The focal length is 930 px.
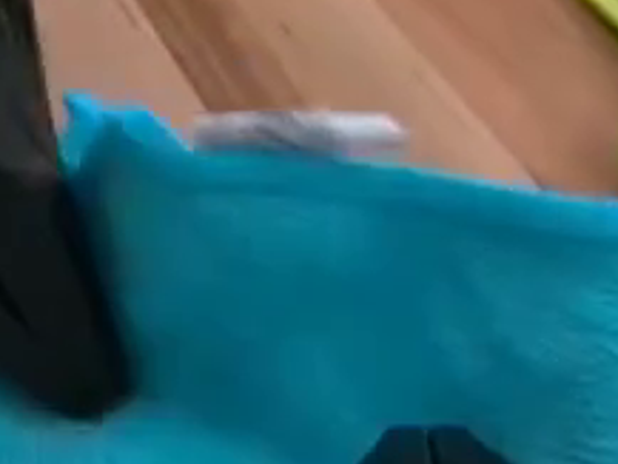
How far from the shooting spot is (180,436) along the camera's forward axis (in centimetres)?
14.1

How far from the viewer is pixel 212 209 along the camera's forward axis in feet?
0.45

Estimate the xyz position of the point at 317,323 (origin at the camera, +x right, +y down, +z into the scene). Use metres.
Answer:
(0.001, 0.013, 0.130)

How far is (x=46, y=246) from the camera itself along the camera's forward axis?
141 mm

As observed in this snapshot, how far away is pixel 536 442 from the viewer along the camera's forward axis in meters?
0.11

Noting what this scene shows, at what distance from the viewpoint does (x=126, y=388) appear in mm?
150

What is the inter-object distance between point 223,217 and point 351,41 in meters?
0.08

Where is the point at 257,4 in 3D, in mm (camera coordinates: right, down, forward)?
(-11, -51, 217)

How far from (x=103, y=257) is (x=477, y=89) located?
0.08 meters

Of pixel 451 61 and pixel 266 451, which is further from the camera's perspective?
pixel 451 61

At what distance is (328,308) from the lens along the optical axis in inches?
5.07

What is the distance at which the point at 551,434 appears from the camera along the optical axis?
4.34 inches

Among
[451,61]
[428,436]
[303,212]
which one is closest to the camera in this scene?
[428,436]

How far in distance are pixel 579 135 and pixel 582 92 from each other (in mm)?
11

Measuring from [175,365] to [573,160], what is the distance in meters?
0.08

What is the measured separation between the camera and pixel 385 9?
208 millimetres

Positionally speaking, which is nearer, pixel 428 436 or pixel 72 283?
pixel 428 436

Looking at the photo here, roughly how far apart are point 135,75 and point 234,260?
0.09m

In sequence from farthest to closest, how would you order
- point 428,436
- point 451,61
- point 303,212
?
point 451,61, point 303,212, point 428,436

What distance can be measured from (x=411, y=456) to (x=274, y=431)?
4.5 centimetres

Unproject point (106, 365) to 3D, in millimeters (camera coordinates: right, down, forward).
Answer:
(-32, 21, 147)

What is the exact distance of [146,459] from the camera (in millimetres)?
139

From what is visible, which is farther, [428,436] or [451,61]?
[451,61]
